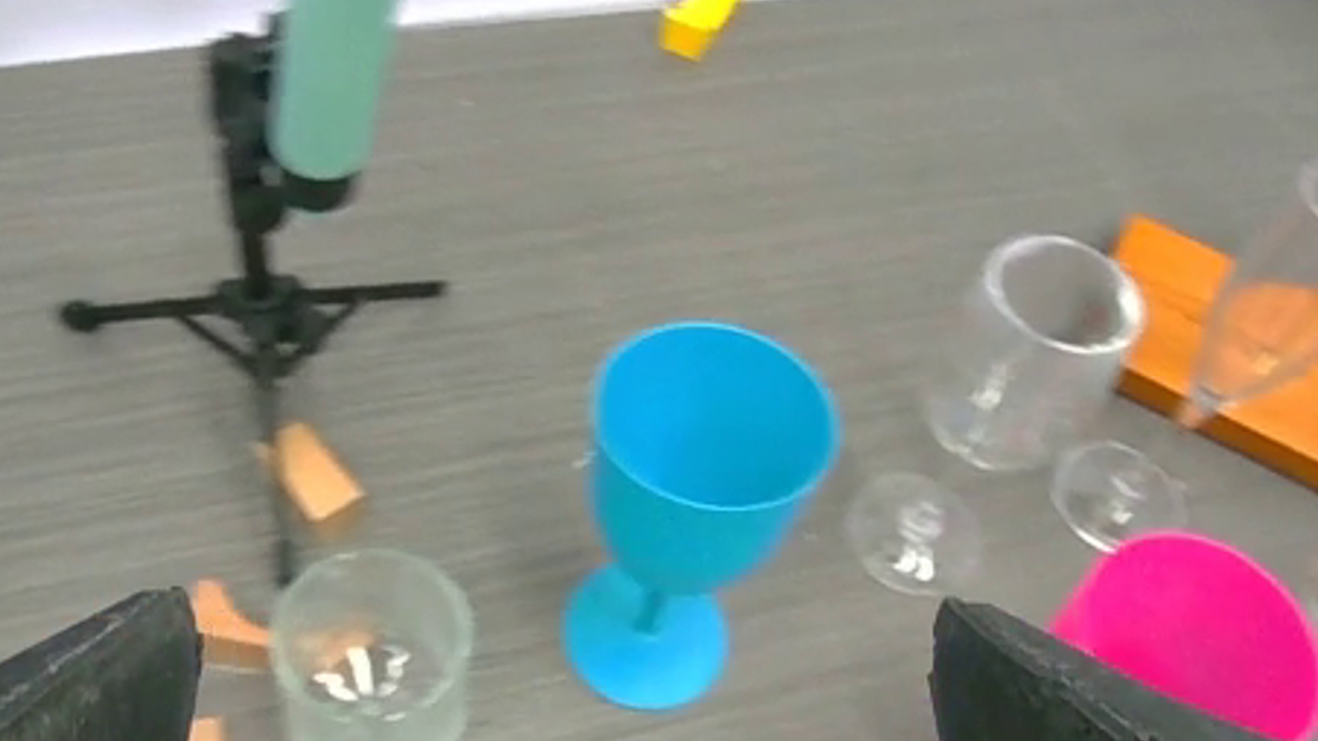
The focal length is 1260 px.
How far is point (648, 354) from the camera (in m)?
0.458
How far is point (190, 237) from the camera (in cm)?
67.0
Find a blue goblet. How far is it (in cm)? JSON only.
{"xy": [715, 427], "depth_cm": 49.3}
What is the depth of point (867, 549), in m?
0.608
